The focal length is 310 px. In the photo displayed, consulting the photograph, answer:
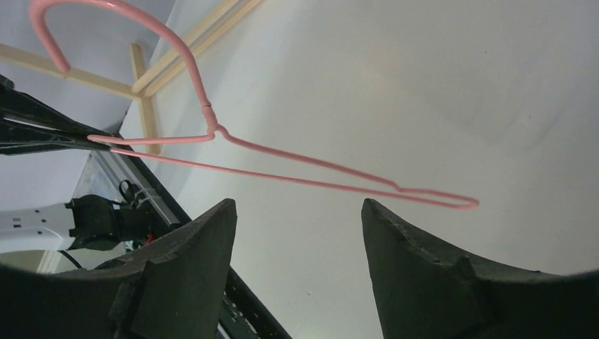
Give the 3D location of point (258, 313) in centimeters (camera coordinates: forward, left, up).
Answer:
(46.6, 6.6, -22.0)

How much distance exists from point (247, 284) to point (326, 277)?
0.467 ft

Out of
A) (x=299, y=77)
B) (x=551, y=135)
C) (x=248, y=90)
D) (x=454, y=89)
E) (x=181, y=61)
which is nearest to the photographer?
(x=551, y=135)

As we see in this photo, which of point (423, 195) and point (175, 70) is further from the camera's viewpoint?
point (175, 70)

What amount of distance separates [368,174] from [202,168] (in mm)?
313

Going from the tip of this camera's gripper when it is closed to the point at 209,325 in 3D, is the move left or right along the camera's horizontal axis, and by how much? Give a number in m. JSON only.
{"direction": "left", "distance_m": 0.031}

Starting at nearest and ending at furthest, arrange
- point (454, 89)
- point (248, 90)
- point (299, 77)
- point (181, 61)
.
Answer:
point (454, 89) < point (299, 77) < point (248, 90) < point (181, 61)

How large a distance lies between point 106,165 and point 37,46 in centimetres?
27.2

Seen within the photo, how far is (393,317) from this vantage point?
0.327 ft

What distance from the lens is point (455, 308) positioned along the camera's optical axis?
0.199ft

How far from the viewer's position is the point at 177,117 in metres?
0.603

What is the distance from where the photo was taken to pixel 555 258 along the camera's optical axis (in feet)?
0.945

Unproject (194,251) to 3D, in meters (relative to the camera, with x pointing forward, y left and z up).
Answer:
(0.090, 0.032, -0.024)

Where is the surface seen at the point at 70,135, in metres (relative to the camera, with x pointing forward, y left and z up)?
(0.238, 0.183, 0.027)

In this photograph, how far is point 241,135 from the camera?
1.676 ft

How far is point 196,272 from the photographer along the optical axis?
0.092 m

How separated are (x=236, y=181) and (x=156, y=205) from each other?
20.8cm

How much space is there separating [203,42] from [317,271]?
0.450 metres

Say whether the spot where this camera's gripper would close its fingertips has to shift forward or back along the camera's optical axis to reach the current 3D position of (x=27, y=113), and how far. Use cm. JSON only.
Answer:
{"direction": "forward", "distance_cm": 6.7}

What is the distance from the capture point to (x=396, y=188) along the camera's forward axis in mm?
372

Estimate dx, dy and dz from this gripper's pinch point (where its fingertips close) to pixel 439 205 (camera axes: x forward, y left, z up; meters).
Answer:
(0.196, -0.158, -0.023)

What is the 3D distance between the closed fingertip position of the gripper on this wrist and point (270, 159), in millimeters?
332

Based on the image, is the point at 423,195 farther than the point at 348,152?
No

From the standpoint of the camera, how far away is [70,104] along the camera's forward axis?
26.92 inches

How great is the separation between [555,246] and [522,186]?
0.063m

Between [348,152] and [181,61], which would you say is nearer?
[348,152]

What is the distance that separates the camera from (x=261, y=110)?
493 millimetres
